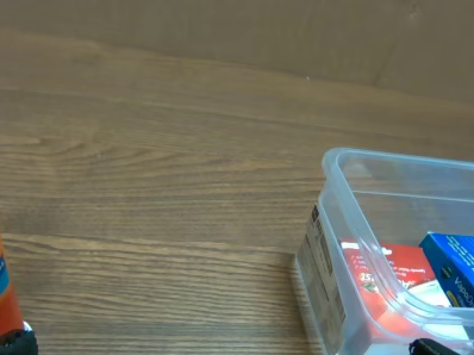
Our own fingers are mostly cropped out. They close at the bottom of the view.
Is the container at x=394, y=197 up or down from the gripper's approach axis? Down.
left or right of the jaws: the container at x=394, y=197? Right.
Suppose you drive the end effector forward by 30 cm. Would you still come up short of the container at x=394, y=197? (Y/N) N.
